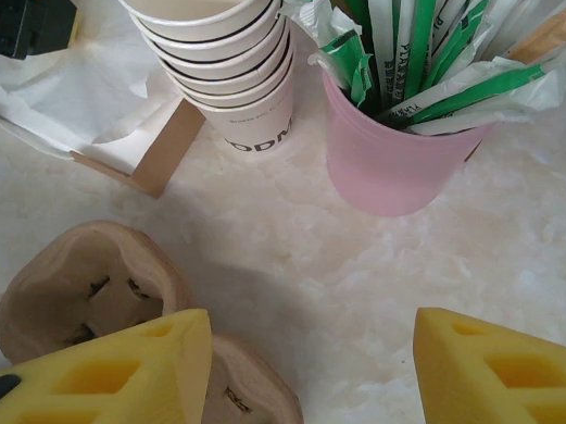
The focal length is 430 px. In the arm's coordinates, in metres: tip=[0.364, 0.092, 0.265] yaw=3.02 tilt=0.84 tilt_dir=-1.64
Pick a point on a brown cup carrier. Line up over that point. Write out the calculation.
Brown cup carrier: at (76, 294)
Where the gripper would land: (330, 339)
Offset right in the image ~ -0.183 m
Offset up in the image ~ 0.030 m
Image right, in the arm's axes = (cos(yaw), sin(yaw)) = (cos(3.02), sin(3.02)) = (-0.993, 0.121)
Image up, in the arm's axes = (-sin(yaw), cos(yaw)) = (-0.121, -0.993)
Move = offset right * image right + offset up * image up = -0.183 * (-0.993, 0.121) + 0.030 * (-0.121, -0.993) = (0.178, -0.052) m
Target = tip + move = (0.364, 0.092) + (0.178, -0.052) = (0.542, 0.040) m
Length of the move = sqrt(0.178**2 + (-0.052)**2) = 0.185 m
Lined up before the move (within 0.02 m)? 0.185 >= 0.02, so no
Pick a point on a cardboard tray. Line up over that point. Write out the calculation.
Cardboard tray: at (163, 147)
Where the gripper would land: (330, 339)
Offset right in the image ~ -0.133 m
Offset up in the image ~ 0.146 m
Image right, in the arm's axes = (cos(yaw), sin(yaw)) = (cos(3.02), sin(3.02)) = (-0.993, 0.121)
Image up, in the arm's axes = (-sin(yaw), cos(yaw)) = (-0.121, -0.993)
Move = offset right * image right + offset up * image up = -0.133 * (-0.993, 0.121) + 0.146 * (-0.121, -0.993) = (0.114, -0.161) m
Target = tip + move = (0.364, 0.092) + (0.114, -0.161) = (0.478, -0.069) m
Length of the move = sqrt(0.114**2 + (-0.161)**2) = 0.197 m
Lined up before the move (within 0.02 m)? 0.197 >= 0.02, so no
